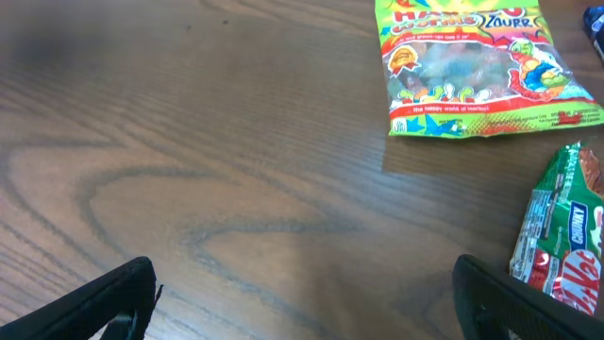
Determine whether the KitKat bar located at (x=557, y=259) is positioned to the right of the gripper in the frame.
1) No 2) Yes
2

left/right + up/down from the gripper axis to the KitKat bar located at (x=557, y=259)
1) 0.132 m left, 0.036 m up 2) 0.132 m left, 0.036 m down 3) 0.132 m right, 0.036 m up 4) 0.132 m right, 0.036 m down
4

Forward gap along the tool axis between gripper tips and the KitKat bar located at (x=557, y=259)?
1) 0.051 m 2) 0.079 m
1

